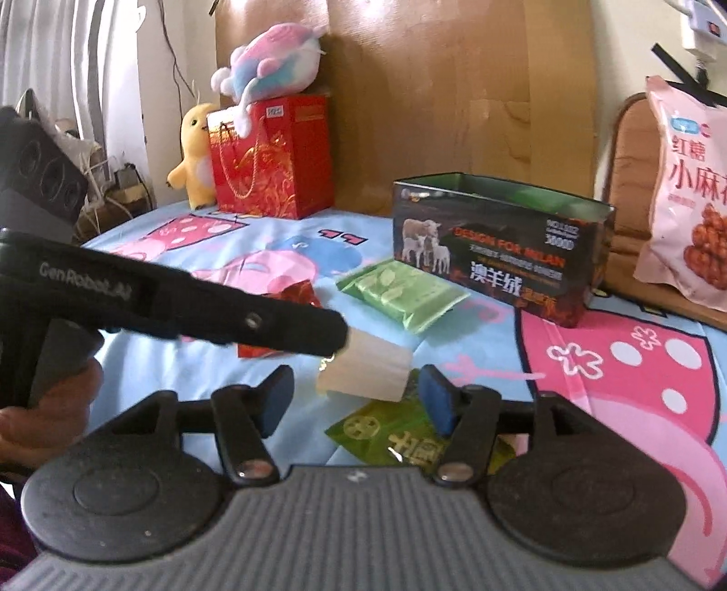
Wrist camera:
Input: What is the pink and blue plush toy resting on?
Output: The plush toy is resting on top of the red box-shaped bag.
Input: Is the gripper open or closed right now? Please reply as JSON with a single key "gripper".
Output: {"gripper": "open"}
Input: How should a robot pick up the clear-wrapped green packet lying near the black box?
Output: Pinch it gently, without crushing the contents.
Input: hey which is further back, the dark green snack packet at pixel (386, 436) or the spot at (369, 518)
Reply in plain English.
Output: The dark green snack packet at pixel (386, 436) is deeper.
